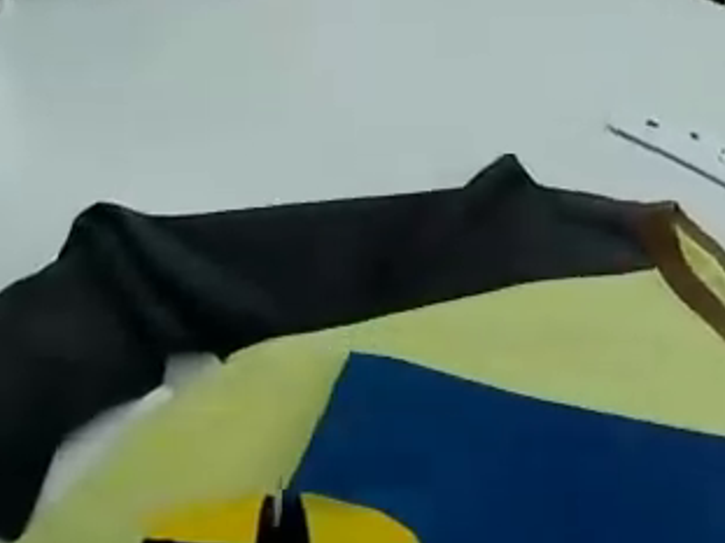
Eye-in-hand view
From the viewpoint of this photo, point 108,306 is 0.196 m away.
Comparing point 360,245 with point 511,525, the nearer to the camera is point 511,525.
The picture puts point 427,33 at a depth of 0.400 m.
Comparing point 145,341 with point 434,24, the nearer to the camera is point 145,341.
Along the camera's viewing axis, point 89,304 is 0.197 m out.
